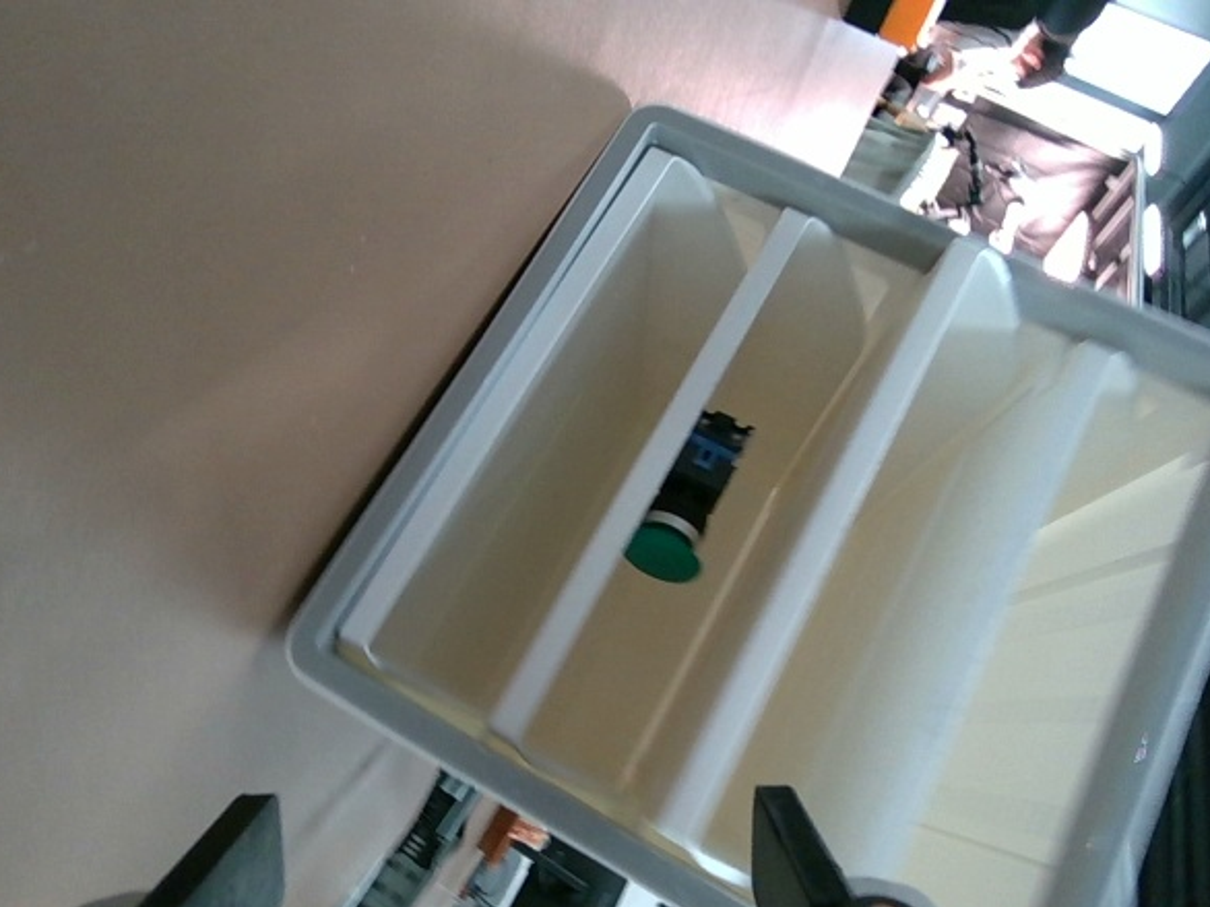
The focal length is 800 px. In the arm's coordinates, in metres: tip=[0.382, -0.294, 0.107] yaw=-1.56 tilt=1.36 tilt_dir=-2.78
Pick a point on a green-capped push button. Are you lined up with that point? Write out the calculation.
Green-capped push button: at (680, 519)
Where the gripper would land if lowered vertically: (104, 540)
Gap right in the picture ≈ 0.123 m
Gap up in the picture ≈ -0.157 m (measured parallel to the ground, though from here the point appears above the landing spot)
Picture right, in the arm's axes = (cos(yaw), sin(yaw)) = (cos(-1.56), sin(-1.56)) = (0.011, -1.000)
Picture up, in the arm's axes = (-sin(yaw), cos(yaw)) = (1.000, 0.011)
Move = gap right * picture right + gap up * picture up = 0.123 * (0.011, -1.000) + (-0.157) * (1.000, 0.011) = (-0.156, -0.125) m
Target = tip + move = (0.382, -0.294) + (-0.156, -0.125) = (0.226, -0.419) m
Distance to move = sqrt((-0.156)^2 + (-0.125)^2) = 0.200 m
Lined up (within 0.02 m)? 0.200 >= 0.02, so no
